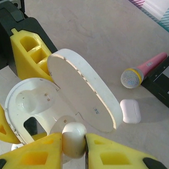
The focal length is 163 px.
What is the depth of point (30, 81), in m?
0.104
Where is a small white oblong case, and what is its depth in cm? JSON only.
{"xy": [131, 111], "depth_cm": 38.1}
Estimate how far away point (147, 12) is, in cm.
59.8
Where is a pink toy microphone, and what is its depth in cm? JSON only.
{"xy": [140, 72], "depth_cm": 40.7}
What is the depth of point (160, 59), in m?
0.452
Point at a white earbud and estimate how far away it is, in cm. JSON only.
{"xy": [73, 140], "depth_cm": 8.7}
